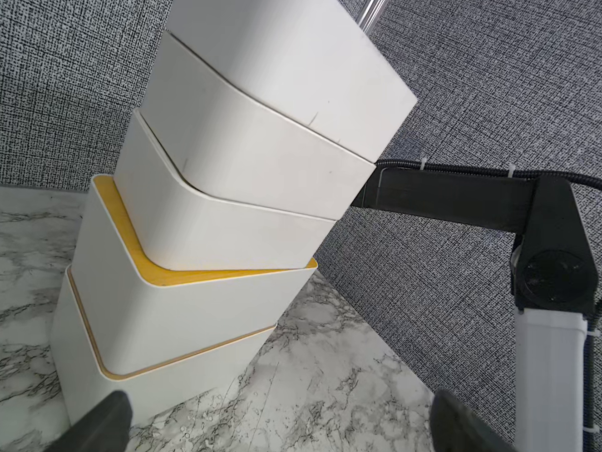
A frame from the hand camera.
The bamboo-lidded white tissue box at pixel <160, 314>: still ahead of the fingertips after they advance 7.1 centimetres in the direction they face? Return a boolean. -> true
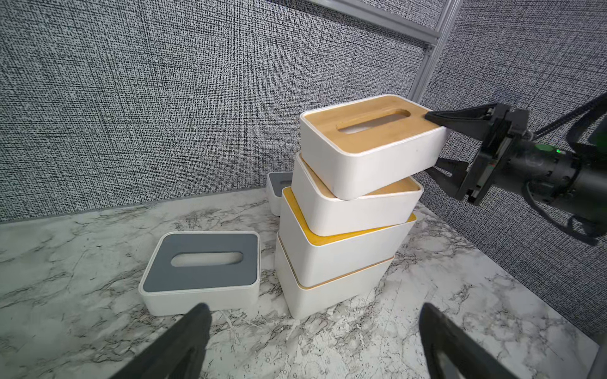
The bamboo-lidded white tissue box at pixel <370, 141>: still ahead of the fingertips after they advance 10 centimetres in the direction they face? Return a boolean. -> true
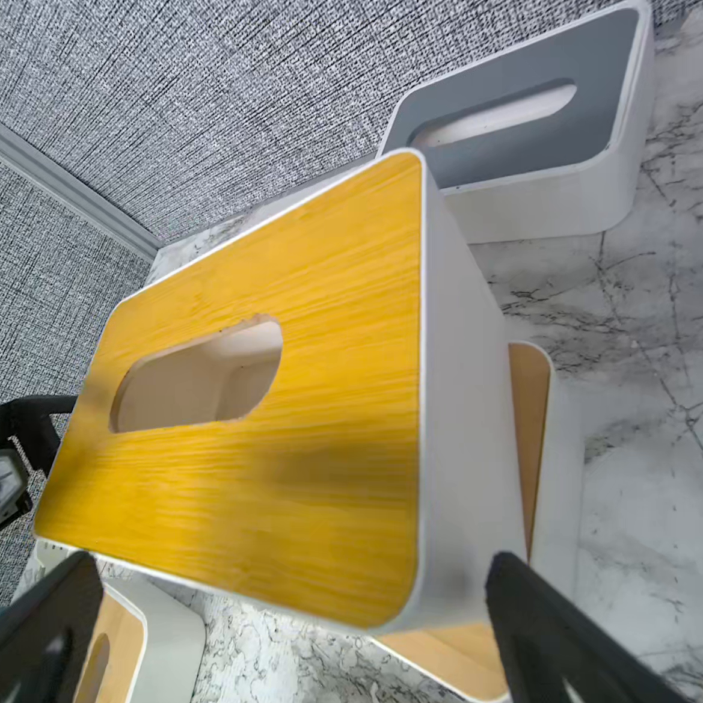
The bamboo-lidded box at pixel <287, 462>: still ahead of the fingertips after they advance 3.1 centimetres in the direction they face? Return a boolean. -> false
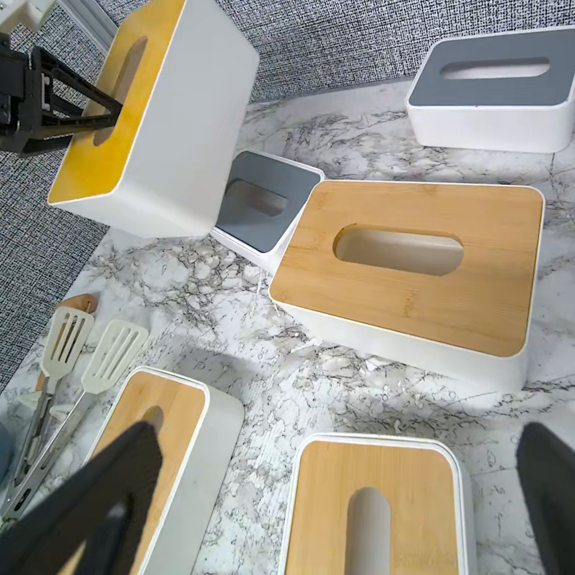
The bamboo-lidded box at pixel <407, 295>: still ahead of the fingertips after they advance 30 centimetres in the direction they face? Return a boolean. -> false
